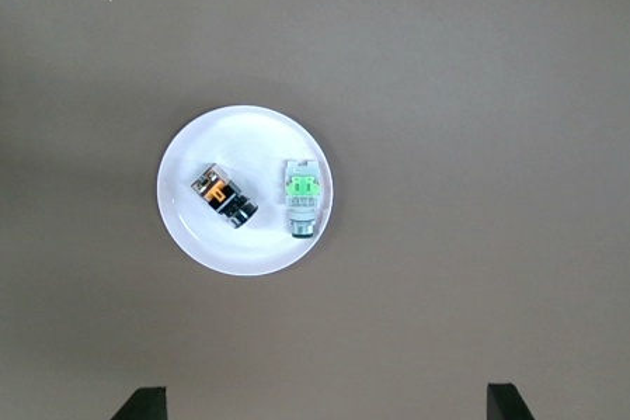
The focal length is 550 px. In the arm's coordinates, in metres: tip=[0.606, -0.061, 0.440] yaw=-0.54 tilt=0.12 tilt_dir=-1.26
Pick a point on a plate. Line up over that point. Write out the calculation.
Plate: pixel (249, 139)
Where the gripper would land: (313, 178)
Offset right in the picture ~ -0.067 m
Offset up in the picture ~ 0.040 m
Picture right, in the arm's axes = (cos(yaw), sin(yaw)) = (cos(-0.54), sin(-0.54)) = (0.858, -0.514)
Picture up, in the arm's axes = (-sin(yaw), cos(yaw)) = (0.514, 0.858)
Move = offset right * picture right + offset up * picture up = -0.067 * (0.858, -0.514) + 0.040 * (0.514, 0.858) = (-0.037, 0.069) m
Target = tip + move = (0.606, -0.061) + (-0.037, 0.069) = (0.569, 0.008) m
Distance to move = sqrt((-0.037)**2 + 0.069**2) = 0.078 m
Lined up before the move (within 0.02 m)? 0.078 >= 0.02, so no
